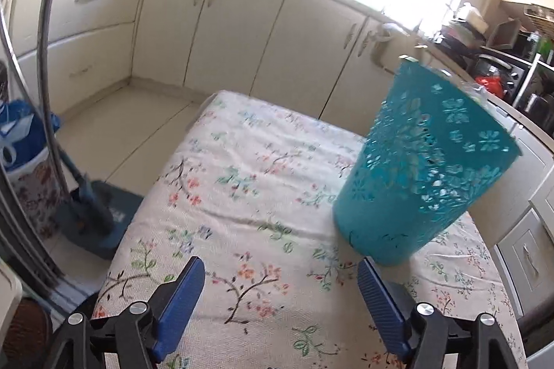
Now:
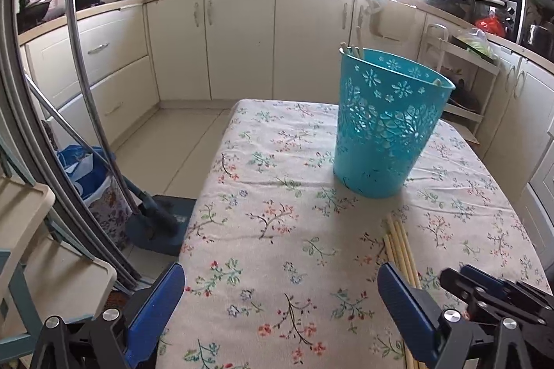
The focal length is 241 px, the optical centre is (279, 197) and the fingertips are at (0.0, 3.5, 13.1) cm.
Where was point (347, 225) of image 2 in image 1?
[353, 306]
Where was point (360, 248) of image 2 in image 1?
[369, 341]
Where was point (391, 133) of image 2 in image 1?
[448, 193]
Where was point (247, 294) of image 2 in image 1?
out of view
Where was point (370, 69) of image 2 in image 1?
[459, 99]
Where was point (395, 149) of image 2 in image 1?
[442, 213]
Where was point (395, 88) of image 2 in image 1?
[482, 137]
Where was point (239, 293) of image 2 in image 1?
out of view
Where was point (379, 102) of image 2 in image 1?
[452, 148]
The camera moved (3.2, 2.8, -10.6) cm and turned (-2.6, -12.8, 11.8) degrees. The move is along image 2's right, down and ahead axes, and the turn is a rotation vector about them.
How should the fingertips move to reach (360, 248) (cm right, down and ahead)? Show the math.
In image 1: (369, 341)
Lens distortion: too large to triangulate
Estimated depth: about 23.4 cm
Right of the camera: about 8.3 cm
Down from the camera: about 5.3 cm
Offset = (right, down, depth) - fingertips = (8.3, 5.3, 23.4) - (0.0, 3.5, 13.1) = (8.3, 1.8, 10.3) cm
Would closing now pinch that exact spot? no
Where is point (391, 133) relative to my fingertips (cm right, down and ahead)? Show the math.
In image 1: (448, 193)
Lens distortion: too large to triangulate
Estimated depth: about 21.5 cm
Right of the camera: about 11.1 cm
Down from the camera: about -6.3 cm
Offset = (right, down, depth) - fingertips = (11.1, -6.3, 21.5) - (0.0, 3.5, 13.1) = (11.1, -9.8, 8.4) cm
Would closing now pinch that exact spot? no
